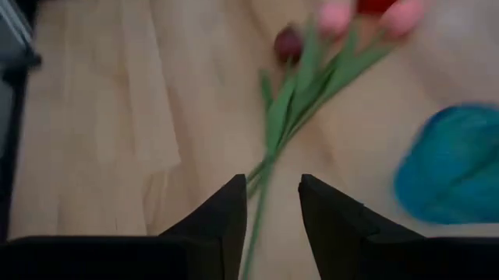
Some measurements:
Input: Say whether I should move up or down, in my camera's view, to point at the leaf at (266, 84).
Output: up
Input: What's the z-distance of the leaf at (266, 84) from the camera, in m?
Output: 0.277m
